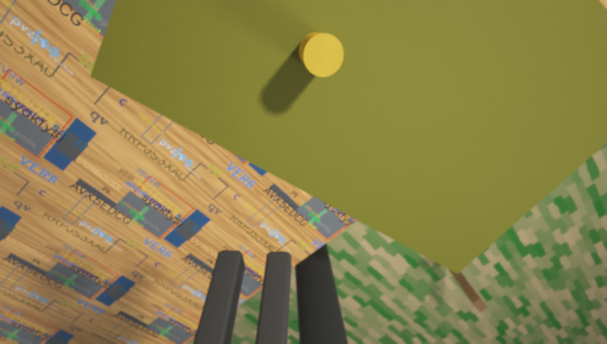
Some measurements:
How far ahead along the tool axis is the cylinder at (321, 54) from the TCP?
7 inches

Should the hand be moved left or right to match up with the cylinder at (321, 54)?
right

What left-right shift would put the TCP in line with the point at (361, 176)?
right by 3 inches

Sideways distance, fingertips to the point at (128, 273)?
left by 9 inches

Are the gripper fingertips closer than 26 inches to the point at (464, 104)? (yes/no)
yes

